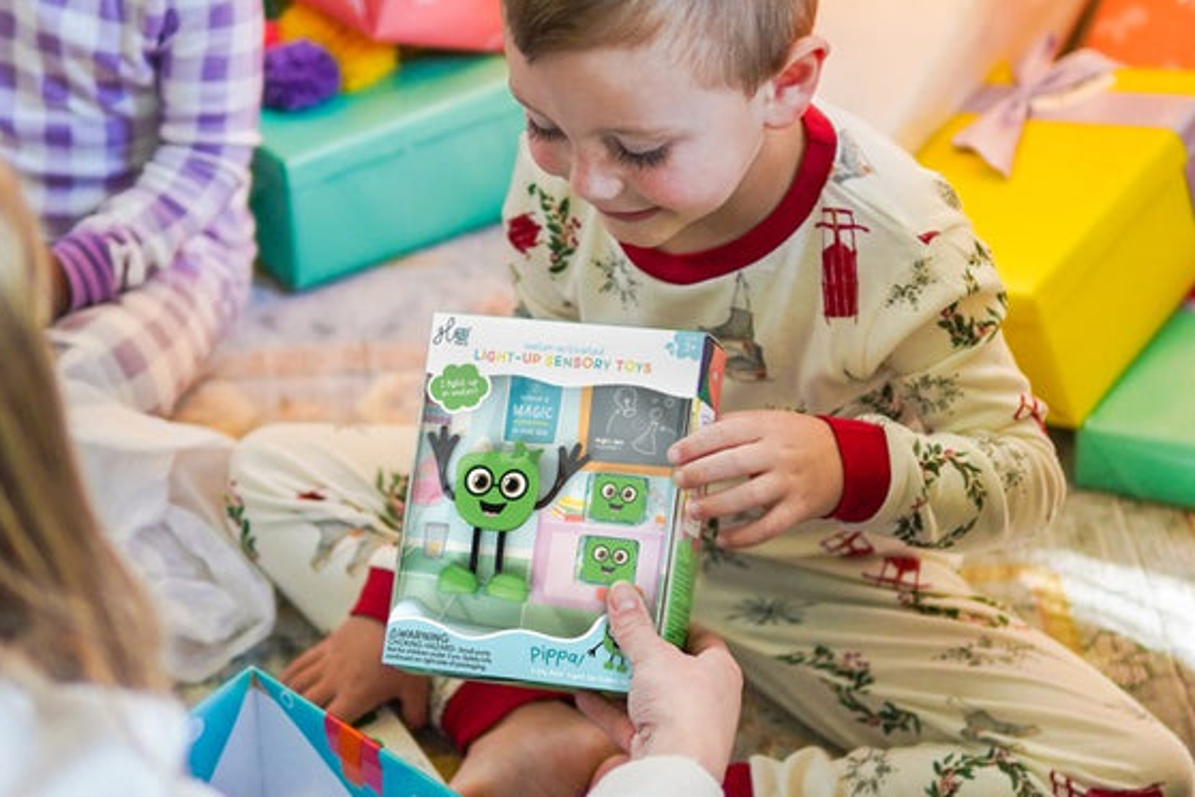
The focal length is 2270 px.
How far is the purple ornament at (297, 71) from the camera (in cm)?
192.8
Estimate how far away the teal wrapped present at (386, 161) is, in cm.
196.2
